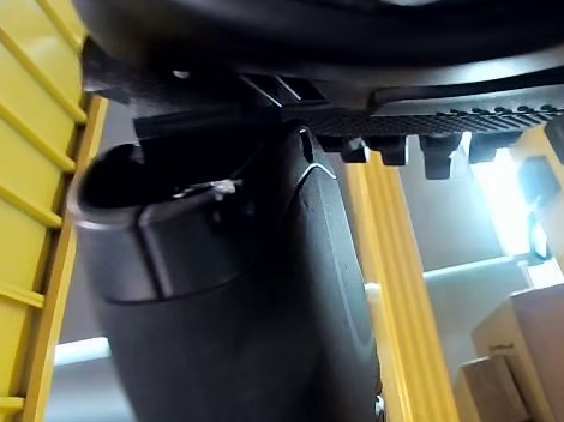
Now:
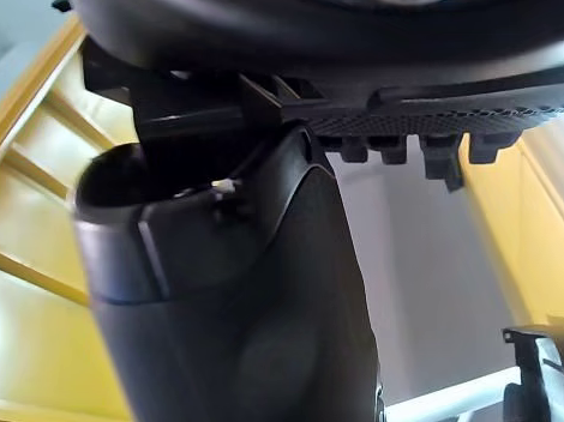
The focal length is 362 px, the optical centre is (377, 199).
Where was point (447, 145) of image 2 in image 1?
on the gripper
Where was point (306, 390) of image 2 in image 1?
on the gripper
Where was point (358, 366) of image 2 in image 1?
on the gripper
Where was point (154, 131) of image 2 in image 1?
on the gripper
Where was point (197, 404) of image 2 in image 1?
on the gripper
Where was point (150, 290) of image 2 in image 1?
on the gripper
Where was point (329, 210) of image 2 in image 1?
on the gripper
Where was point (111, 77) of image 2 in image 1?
on the gripper
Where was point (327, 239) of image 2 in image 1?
on the gripper
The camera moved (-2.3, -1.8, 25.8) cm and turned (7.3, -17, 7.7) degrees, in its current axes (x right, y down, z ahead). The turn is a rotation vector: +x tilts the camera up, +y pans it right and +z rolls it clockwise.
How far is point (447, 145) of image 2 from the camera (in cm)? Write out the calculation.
In image 1: it moves with the camera, so can't triangulate
Depth ≈ 10.3 cm
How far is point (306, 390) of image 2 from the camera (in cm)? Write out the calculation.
In image 1: it moves with the camera, so can't triangulate
Depth ≈ 6.2 cm
